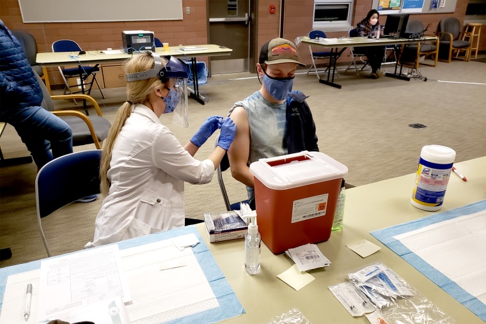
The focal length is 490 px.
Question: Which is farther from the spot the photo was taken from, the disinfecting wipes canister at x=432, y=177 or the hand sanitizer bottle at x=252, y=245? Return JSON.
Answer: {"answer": "disinfecting wipes canister"}

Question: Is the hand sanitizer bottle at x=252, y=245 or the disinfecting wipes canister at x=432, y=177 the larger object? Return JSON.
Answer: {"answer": "disinfecting wipes canister"}

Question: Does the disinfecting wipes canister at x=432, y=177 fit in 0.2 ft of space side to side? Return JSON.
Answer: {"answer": false}

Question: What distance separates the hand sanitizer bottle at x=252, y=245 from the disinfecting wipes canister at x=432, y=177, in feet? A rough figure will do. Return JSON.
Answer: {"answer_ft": 2}

